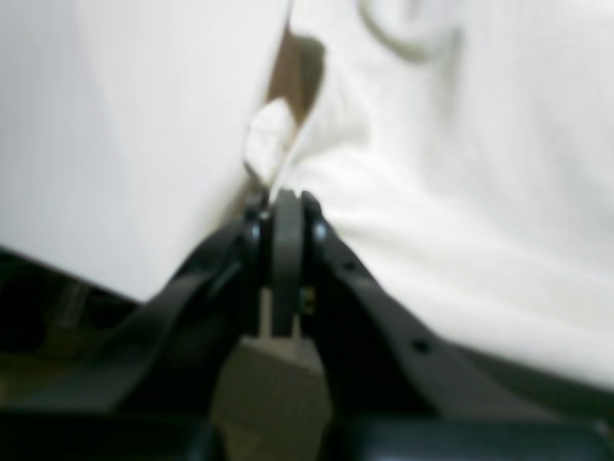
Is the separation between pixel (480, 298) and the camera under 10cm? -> nope
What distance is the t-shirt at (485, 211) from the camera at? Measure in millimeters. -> 179mm
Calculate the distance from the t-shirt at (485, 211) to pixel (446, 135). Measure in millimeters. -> 42mm
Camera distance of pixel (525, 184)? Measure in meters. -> 0.178m
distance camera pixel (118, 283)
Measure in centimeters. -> 17.5cm
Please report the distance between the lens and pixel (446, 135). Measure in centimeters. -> 17.9cm
